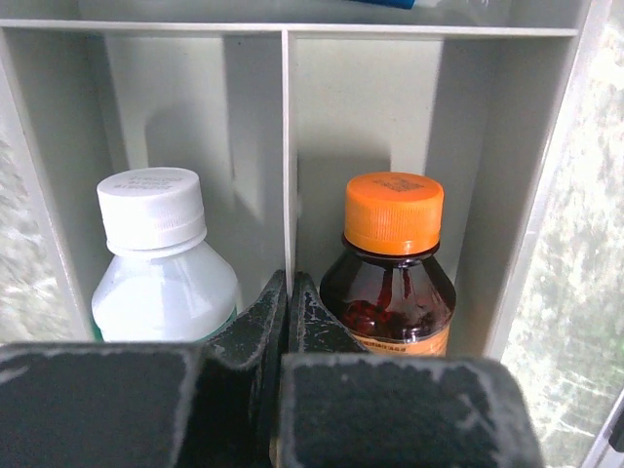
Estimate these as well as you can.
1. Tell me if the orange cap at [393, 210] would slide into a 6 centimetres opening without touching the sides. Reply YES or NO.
YES
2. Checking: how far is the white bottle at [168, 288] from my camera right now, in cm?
11 centimetres
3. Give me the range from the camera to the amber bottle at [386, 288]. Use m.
0.11 metres
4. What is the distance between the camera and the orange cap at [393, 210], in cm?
10 centimetres
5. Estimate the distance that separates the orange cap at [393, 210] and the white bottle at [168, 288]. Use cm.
7 centimetres
